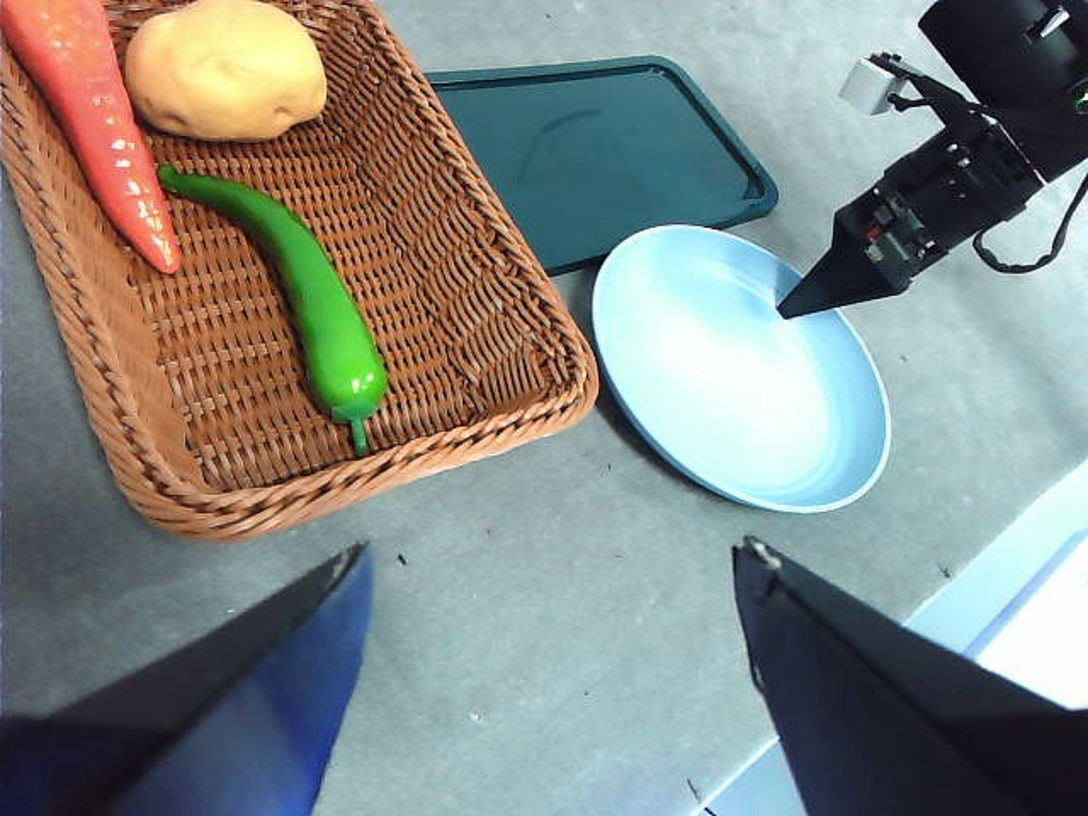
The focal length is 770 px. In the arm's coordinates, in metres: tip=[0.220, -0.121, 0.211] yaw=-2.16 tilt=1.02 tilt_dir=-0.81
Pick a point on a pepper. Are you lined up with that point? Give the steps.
Pepper: at (308, 298)
Going straight down, the gripper lands at: (376, 780)
Gap right in the picture ≈ -0.060 m
Gap up in the picture ≈ 0.178 m
Picture right, in the arm's axes = (cos(yaw), sin(yaw)) = (cos(-2.16), sin(-2.16)) = (-0.556, -0.831)
Picture up, in the arm's axes = (-sin(yaw), cos(yaw)) = (0.831, -0.556)
Move = gap right × picture right + gap up × picture up = -0.060 × (-0.556, -0.831) + 0.178 × (0.831, -0.556) = (0.181, -0.049) m
New position = tip + move = (0.220, -0.121) + (0.181, -0.049) = (0.401, -0.170) m
Distance to move = √(0.181² + (-0.049)²) = 0.188 m
Lined up (within 0.02 m)? 0.188 ≥ 0.02, so no
